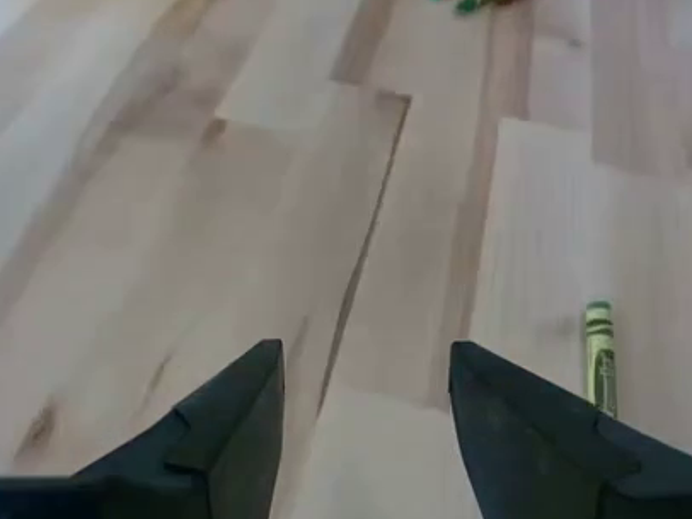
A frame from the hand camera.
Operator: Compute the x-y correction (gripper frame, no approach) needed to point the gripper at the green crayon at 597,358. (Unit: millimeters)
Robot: 86mm to the right and 38mm down
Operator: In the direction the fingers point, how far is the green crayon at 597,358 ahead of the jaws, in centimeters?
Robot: 7.1cm
